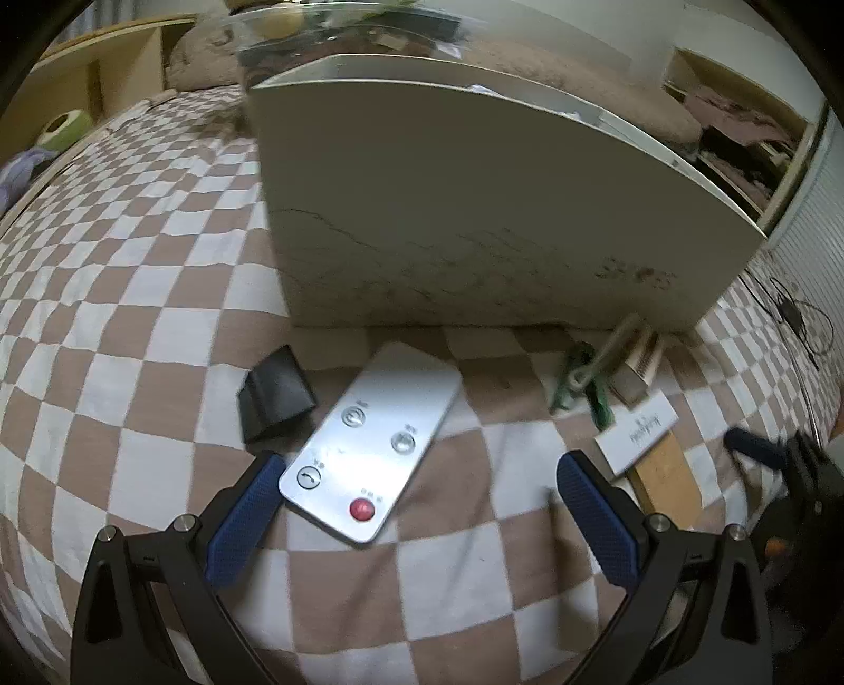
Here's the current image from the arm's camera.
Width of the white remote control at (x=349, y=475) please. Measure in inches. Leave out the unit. 1.5
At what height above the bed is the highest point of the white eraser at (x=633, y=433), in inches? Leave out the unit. 0.8
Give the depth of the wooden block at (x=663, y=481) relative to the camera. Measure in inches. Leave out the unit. 4.6
